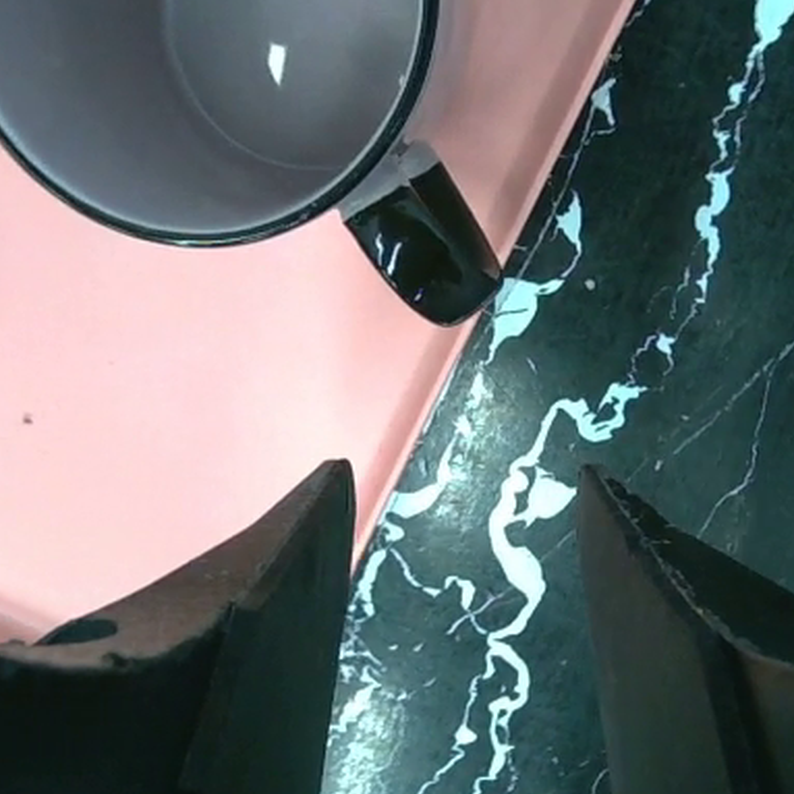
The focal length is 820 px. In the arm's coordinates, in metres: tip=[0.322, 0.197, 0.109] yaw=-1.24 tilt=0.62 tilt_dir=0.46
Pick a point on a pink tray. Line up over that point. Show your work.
Pink tray: at (52, 403)
Where the gripper would land: (495, 351)
Offset right in the picture: about -0.140 m
Offset up in the picture: about -0.017 m
Picture right, in the arm's axes = (cos(yaw), sin(yaw)) = (cos(-1.24), sin(-1.24)) = (0.325, -0.946)
Picture up, in the arm's axes = (-sin(yaw), cos(yaw)) = (0.946, 0.325)
Move = offset right * picture right + offset up * picture up = -0.140 * (0.325, -0.946) + (-0.017) * (0.946, 0.325) = (-0.062, 0.127) m
Target = tip + move = (0.322, 0.197) + (-0.062, 0.127) = (0.260, 0.324) m
Distance to move = sqrt((-0.062)^2 + 0.127^2) = 0.141 m
Lined up before moving (within 0.02 m)? 0.141 >= 0.02, so no
